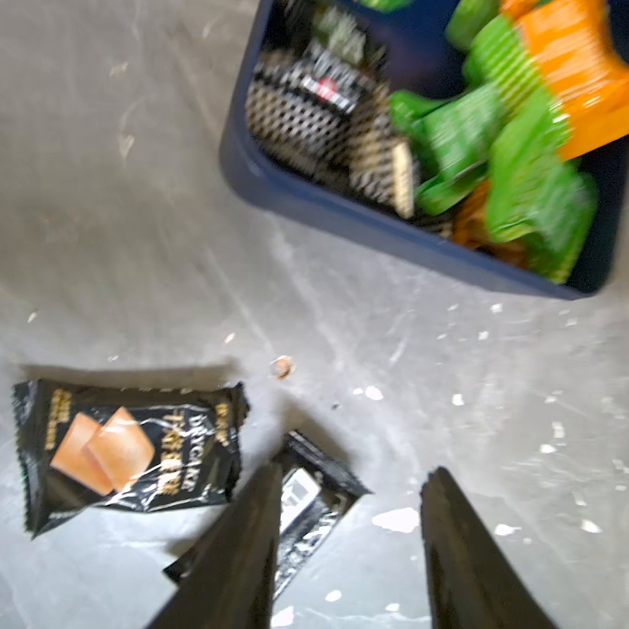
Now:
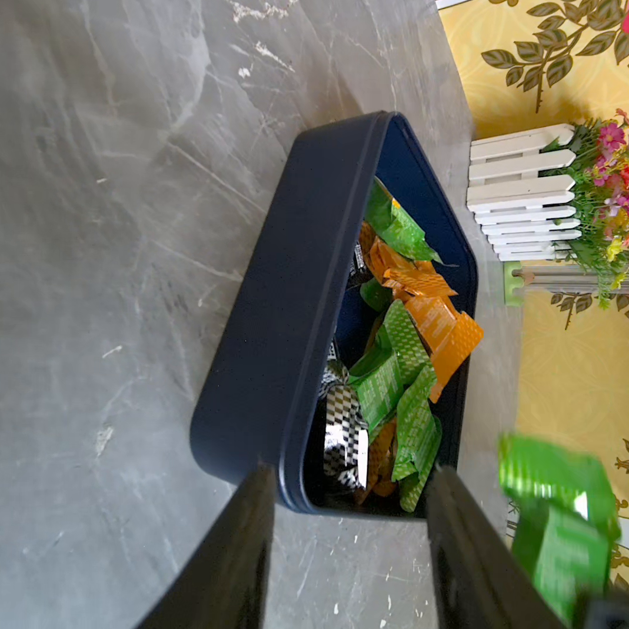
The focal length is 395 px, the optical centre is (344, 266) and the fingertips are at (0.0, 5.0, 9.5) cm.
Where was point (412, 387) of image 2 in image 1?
[519, 124]
